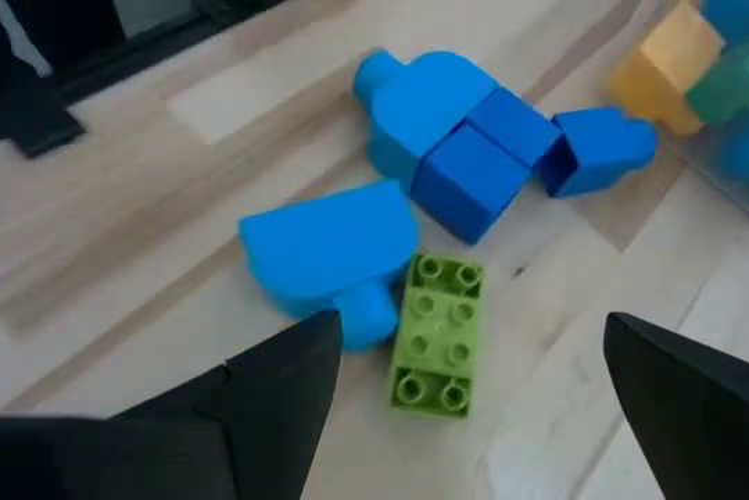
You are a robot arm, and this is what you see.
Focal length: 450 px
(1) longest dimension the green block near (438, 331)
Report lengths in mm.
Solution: 62
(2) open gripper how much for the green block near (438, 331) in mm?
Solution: 31
